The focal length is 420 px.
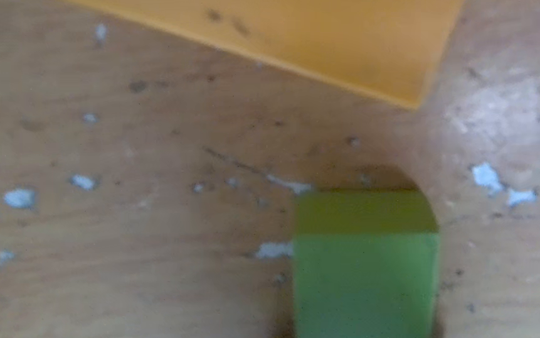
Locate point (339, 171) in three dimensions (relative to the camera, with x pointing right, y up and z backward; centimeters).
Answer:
(1.3, 0.0, -7.4)

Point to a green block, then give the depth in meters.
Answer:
[364, 273], 0.071 meters

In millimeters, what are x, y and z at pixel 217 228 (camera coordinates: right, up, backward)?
(-9, -10, -83)

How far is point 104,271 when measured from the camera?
9.1 centimetres

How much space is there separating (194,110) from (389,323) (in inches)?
1.92

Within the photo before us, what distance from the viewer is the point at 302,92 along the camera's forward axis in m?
0.068

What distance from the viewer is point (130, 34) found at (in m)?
0.067

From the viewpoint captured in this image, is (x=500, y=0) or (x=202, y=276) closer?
(x=500, y=0)

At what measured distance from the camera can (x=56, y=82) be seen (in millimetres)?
72

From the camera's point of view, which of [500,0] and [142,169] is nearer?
[500,0]

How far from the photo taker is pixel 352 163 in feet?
0.241

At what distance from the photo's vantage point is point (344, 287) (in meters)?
0.073

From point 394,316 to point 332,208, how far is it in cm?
2.2

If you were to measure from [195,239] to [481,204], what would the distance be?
0.179 ft

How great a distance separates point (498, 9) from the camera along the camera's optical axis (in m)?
0.058

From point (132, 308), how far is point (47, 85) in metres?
0.045

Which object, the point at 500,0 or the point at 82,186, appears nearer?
the point at 500,0

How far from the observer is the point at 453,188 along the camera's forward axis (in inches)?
2.92
